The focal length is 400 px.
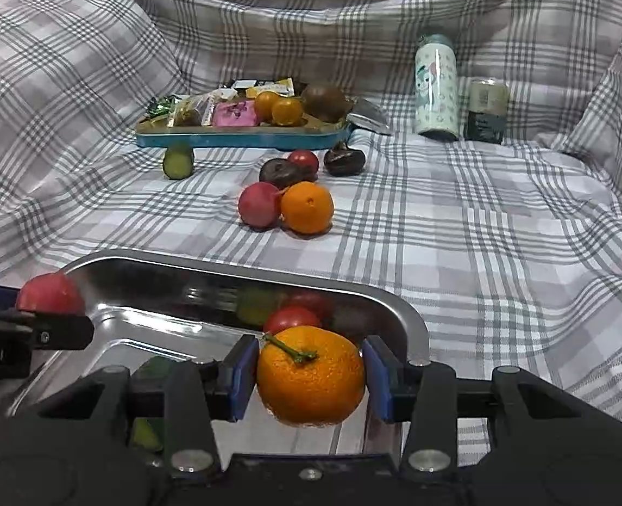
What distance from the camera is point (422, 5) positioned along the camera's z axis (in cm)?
51.1

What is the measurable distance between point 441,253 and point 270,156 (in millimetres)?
245

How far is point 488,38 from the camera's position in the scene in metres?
0.53

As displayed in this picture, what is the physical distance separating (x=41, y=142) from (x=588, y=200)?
2.235 ft

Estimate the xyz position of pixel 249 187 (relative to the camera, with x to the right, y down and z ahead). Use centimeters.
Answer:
(-5.1, -5.3, 33.0)

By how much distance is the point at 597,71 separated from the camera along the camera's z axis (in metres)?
0.43

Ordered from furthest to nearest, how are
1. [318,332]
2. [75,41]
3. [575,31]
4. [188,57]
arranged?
[188,57]
[75,41]
[575,31]
[318,332]

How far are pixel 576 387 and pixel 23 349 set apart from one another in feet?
0.79

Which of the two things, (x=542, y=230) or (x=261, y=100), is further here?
(x=261, y=100)

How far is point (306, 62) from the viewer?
0.65 metres

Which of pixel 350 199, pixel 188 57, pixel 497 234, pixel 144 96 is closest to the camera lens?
pixel 497 234

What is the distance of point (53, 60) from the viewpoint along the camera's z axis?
46.2 cm

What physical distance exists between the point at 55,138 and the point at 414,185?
18.78 inches

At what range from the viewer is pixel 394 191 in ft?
1.28

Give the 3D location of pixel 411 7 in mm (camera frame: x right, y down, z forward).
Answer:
(151, -368, 517)

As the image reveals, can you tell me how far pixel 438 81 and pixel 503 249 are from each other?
333 millimetres

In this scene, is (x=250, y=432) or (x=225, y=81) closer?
(x=250, y=432)

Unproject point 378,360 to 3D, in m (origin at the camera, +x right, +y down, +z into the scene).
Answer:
(0.020, 0.032, 0.117)

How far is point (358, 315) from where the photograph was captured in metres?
0.24

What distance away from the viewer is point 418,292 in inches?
10.31

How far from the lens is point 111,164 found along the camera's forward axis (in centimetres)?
43.0

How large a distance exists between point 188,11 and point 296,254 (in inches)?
21.98
